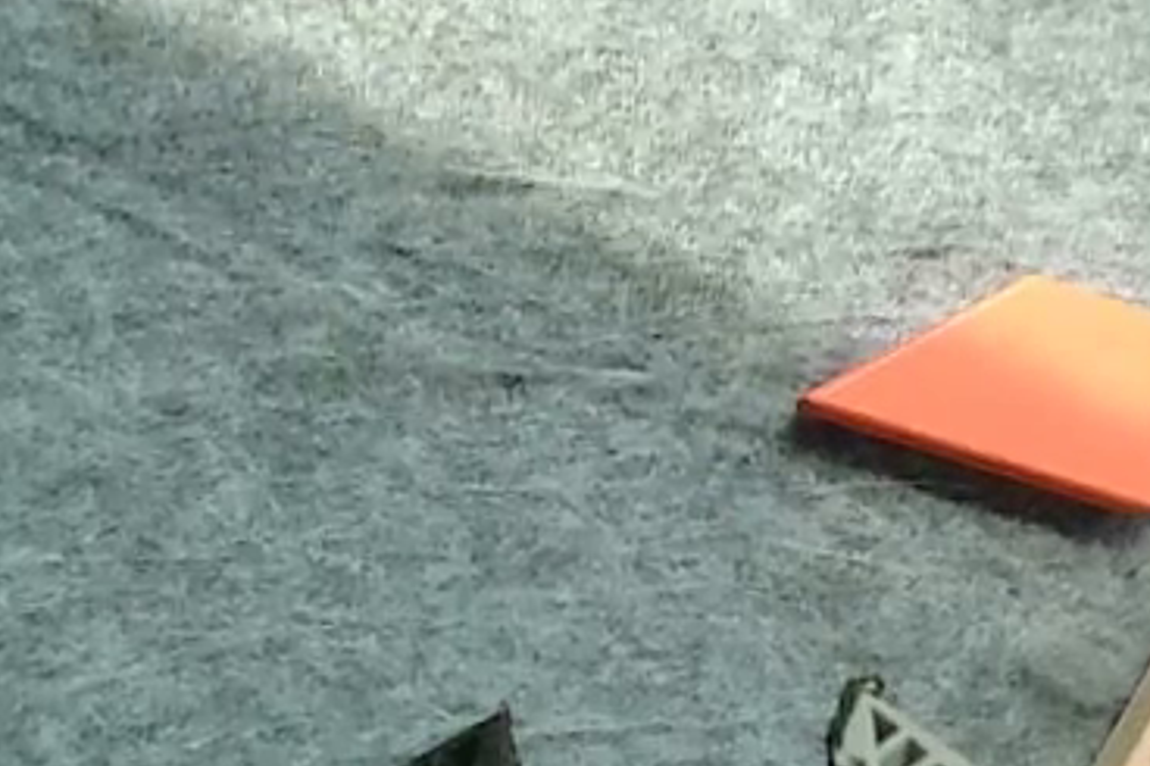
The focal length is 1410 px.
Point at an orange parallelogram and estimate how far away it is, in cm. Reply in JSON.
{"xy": [1057, 386], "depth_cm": 18.2}
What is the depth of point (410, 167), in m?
0.186
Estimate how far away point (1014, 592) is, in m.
0.190
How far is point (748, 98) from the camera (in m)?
0.190
